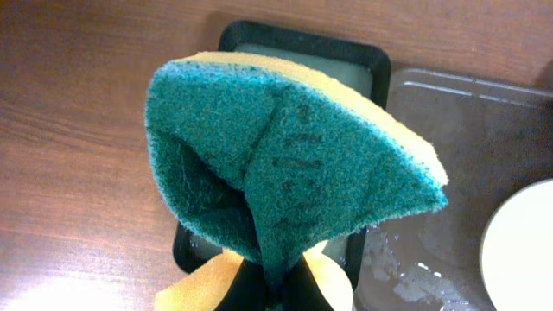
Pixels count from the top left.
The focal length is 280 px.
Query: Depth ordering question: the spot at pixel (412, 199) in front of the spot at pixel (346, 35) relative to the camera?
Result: Yes
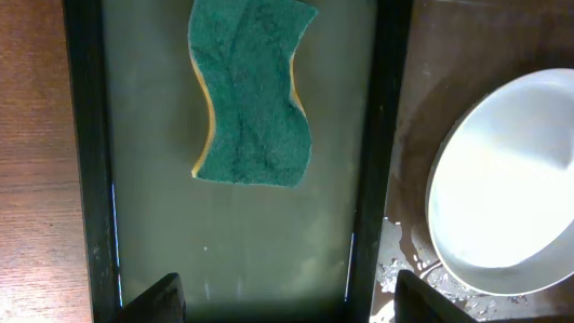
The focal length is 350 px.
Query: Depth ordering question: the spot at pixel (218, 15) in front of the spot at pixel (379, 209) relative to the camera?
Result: Yes
